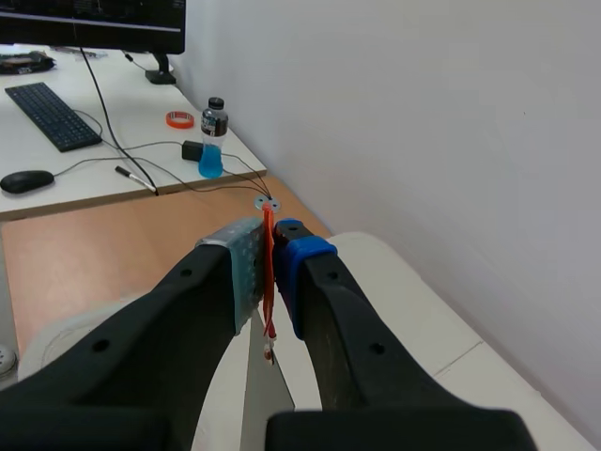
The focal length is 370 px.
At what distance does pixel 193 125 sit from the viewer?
1.24 meters

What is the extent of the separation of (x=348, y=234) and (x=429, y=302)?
17.6 cm

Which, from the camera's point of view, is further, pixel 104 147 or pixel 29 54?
pixel 29 54

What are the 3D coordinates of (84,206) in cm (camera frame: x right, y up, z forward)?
(-52.9, 4.0, 86.8)

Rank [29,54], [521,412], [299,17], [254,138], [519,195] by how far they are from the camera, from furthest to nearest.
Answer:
[29,54] → [254,138] → [299,17] → [519,195] → [521,412]

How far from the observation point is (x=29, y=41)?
1.04m

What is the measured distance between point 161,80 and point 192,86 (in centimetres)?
11.9

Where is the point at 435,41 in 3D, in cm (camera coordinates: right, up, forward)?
(22.8, 32.1, 64.3)

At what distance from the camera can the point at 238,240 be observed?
0.11 meters

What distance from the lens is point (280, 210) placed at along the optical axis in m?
1.01

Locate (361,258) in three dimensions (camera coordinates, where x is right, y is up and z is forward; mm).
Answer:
(92, -60, 617)

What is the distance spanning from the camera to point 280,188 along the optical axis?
1096 mm

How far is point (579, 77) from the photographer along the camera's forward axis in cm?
49.5

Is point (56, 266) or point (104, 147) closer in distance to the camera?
point (56, 266)

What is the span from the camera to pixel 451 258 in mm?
720

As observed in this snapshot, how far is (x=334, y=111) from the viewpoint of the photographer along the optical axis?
881 mm

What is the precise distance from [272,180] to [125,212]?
0.42 metres

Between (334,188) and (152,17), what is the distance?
2.678 ft

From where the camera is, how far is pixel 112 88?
4.305 feet

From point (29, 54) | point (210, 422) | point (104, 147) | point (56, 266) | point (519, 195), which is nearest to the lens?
point (210, 422)

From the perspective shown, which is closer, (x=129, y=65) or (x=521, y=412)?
(x=521, y=412)

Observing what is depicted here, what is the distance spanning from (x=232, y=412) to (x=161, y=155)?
859 millimetres

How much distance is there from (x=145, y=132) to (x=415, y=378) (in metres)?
1.24
